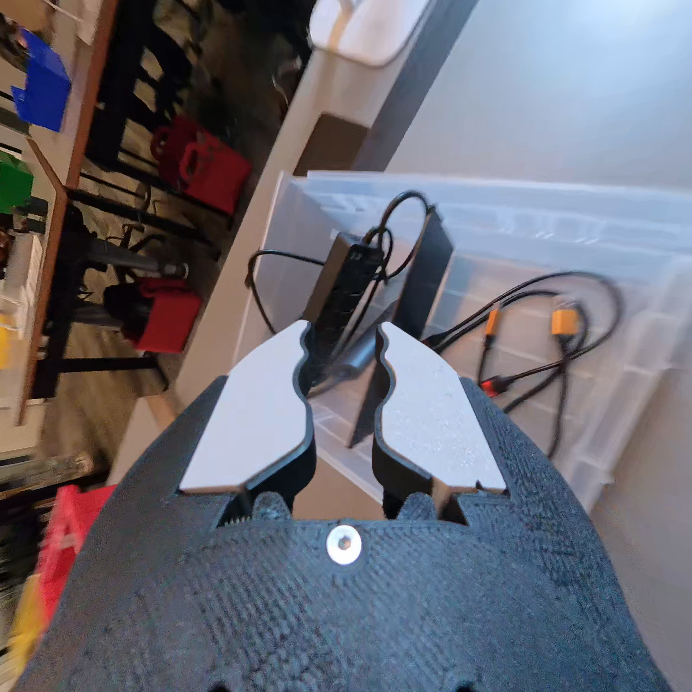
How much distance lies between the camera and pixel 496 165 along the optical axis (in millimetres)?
255

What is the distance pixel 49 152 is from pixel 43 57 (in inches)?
12.46

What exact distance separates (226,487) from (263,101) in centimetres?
198.5

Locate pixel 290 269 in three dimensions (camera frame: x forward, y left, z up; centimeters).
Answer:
(30.5, 5.9, 8.1)

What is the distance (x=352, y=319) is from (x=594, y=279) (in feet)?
0.67

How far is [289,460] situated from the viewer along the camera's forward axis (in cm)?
6.8

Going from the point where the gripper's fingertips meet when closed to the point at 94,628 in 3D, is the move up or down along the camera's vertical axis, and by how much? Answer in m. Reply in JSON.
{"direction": "down", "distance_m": 0.051}

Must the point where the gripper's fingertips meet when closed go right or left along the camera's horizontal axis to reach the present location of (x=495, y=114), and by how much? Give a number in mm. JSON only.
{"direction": "right", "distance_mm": 133}

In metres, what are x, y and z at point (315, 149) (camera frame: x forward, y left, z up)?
(0.374, 0.040, 0.254)

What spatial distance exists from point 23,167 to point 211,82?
1123mm

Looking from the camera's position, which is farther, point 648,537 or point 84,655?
point 648,537

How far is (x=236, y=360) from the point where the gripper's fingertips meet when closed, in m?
0.18

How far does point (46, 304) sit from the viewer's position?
121.6 cm

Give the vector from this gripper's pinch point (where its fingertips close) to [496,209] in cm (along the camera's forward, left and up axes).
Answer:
(4.0, -9.6, 7.7)

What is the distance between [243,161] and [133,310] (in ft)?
3.44

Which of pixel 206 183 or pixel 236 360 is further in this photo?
pixel 206 183

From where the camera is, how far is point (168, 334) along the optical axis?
178.7cm

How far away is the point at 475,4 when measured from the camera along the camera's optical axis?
0.27 metres

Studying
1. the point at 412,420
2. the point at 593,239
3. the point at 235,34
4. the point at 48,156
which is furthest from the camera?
the point at 235,34

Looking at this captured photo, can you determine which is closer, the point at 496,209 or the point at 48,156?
the point at 496,209

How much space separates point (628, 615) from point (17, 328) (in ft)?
6.66

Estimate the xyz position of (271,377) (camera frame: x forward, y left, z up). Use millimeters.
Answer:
(93, 24, -10)

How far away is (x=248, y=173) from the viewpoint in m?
1.56

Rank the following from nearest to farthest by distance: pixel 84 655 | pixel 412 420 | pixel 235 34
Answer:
pixel 84 655 < pixel 412 420 < pixel 235 34

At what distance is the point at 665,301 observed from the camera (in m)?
0.16

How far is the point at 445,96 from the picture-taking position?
28.2cm

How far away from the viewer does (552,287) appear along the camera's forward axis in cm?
23.1
